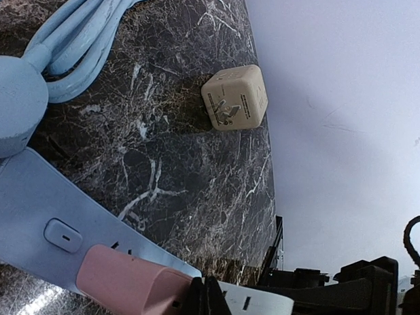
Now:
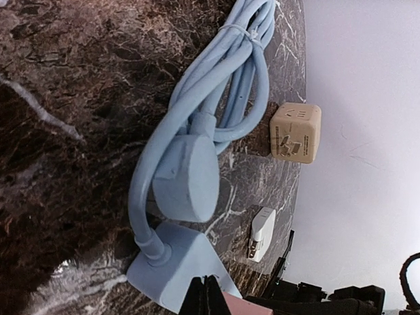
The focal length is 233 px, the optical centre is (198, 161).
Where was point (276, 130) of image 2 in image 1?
[209, 98]
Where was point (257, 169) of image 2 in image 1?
[194, 143]
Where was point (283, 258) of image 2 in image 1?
[273, 247]
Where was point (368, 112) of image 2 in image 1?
[331, 76]
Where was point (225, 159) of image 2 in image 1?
[131, 128]
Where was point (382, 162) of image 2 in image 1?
[359, 125]
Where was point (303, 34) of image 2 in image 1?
[243, 9]
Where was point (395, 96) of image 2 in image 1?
[357, 53]
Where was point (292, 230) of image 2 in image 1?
[279, 216]
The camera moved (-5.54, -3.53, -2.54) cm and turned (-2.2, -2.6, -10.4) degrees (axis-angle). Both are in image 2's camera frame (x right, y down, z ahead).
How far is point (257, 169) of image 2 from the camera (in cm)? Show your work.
In image 1: (194, 143)
Lens distortion: small
With the camera's turn undone = (194, 143) rotated by (2.2, 2.6, 10.4) degrees = (209, 135)
Shift in x = 209 - 257 = -48 px
Pixels from centre = 209 - 198 = 11 px
Depth = (focal length * move right - pixels from centre * move ahead) / shift = (233 * (-5.54) - 11 * (-2.54)) / (-48) = (-1290.82 - (-27.94)) / (-48) = -1262.88 / (-48) = 26.3 cm
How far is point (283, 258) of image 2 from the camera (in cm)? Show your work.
In image 1: (273, 247)
Lens distortion: too large to triangulate
Depth: about 57.8 cm
